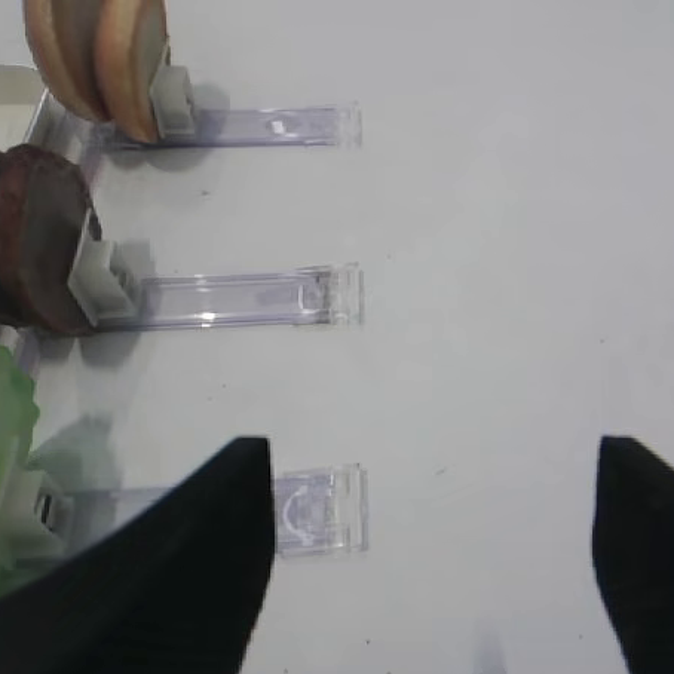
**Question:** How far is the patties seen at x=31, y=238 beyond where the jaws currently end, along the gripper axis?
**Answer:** Estimated 21.0 cm.

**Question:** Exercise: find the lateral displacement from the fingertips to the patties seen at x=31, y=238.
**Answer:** Looks like 17.6 cm left.

